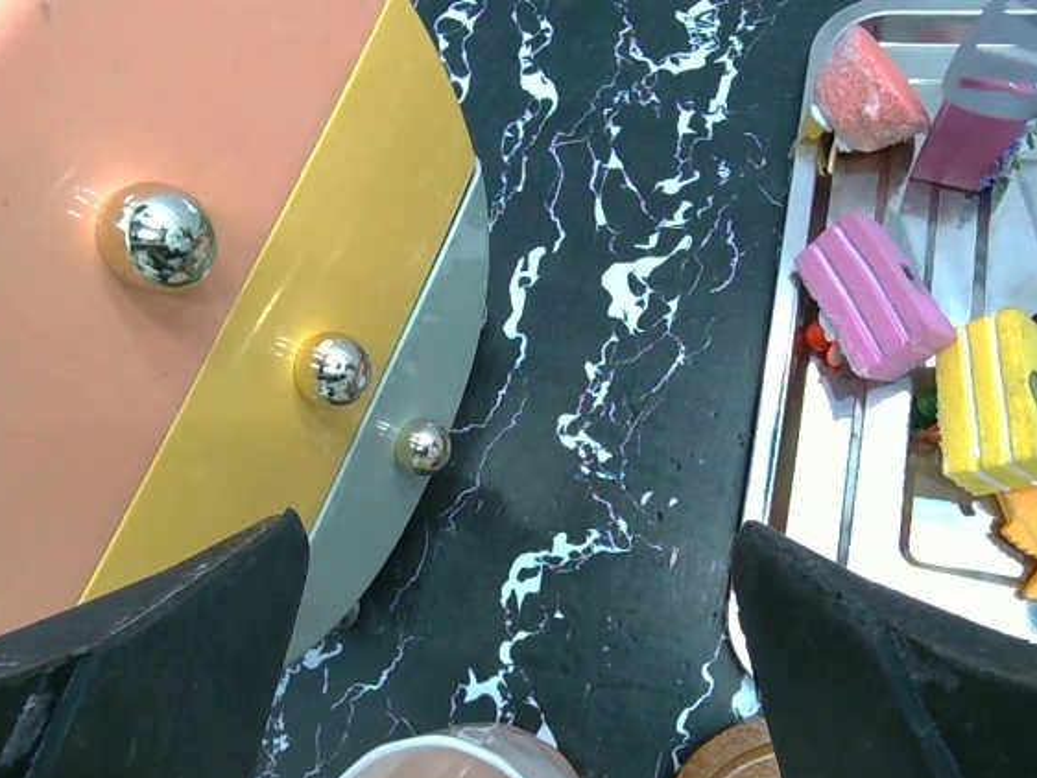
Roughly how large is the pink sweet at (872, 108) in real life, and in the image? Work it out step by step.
Real size ~ 4.9 cm
Endpoints: (832, 53), (898, 143)
Size in the image = sqrt((898 - 832)**2 + (143 - 53)**2) = 112 px
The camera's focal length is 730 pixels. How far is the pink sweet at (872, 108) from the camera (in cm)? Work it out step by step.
Distance = focal length * real size / size in the image = 730 * 4.9 / 112 = 31.9 cm
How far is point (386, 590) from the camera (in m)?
0.338
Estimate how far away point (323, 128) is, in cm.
19.5
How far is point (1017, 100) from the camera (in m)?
0.280
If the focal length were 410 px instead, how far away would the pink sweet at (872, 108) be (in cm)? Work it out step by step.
Distance = focal length * real size / size in the image = 410 * 4.9 / 112 = 17.9 cm
